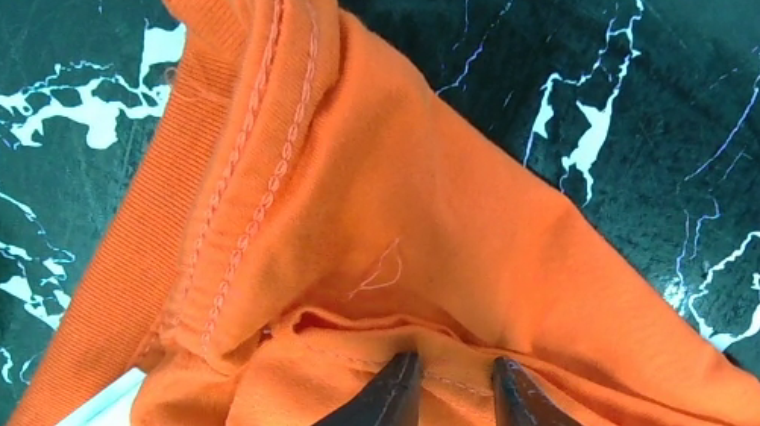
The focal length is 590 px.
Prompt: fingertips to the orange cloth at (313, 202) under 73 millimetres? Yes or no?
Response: Yes

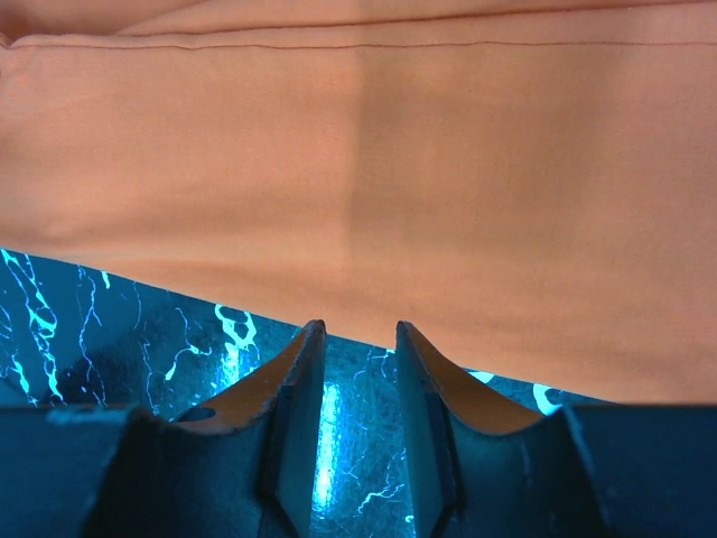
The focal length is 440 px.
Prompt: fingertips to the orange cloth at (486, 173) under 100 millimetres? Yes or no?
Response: Yes

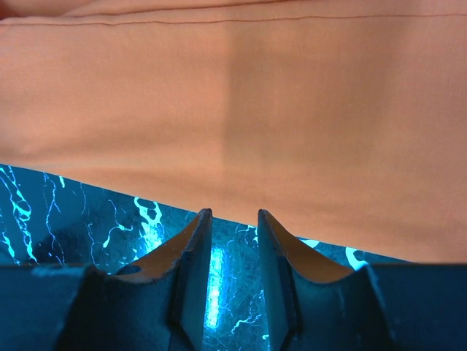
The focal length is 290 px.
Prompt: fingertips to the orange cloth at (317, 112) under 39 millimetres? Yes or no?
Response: No

